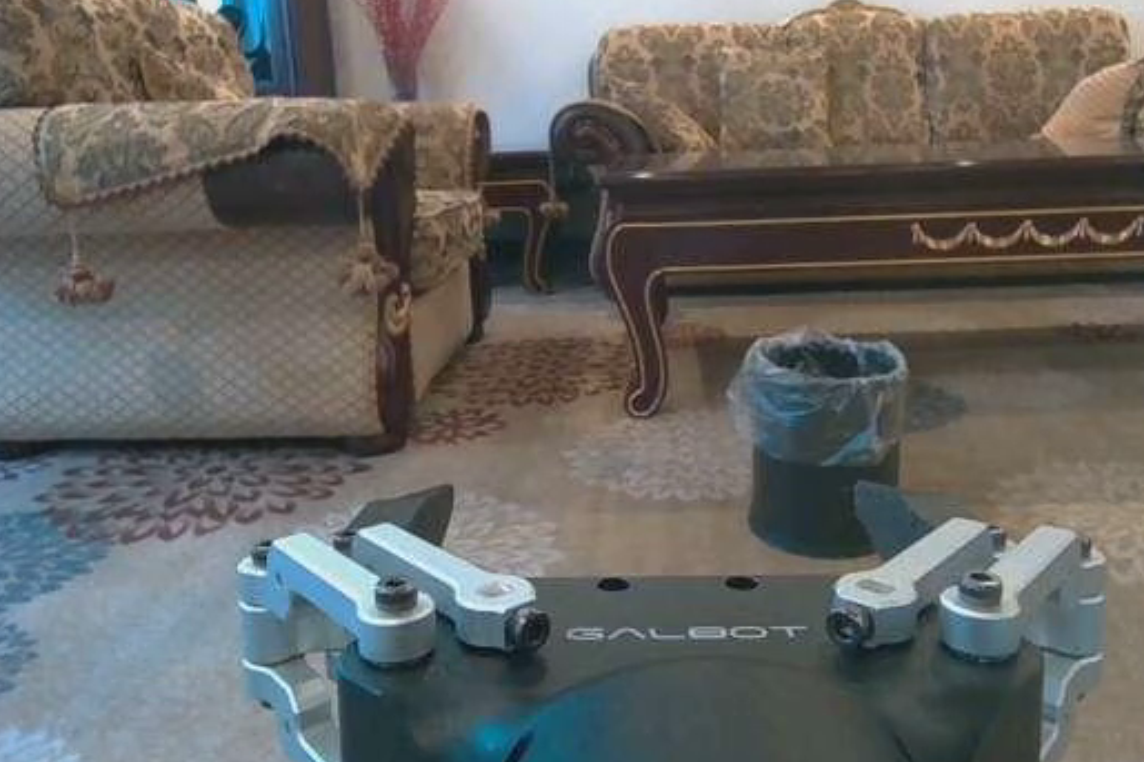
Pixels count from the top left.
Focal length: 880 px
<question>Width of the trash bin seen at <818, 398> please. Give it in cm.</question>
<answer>Probably around 21.0 centimetres.</answer>
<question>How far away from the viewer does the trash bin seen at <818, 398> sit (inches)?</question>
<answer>The trash bin seen at <818, 398> sits about 47.0 inches away.</answer>
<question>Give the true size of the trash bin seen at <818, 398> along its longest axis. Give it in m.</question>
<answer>I'd put the trash bin seen at <818, 398> at 0.348 metres.</answer>
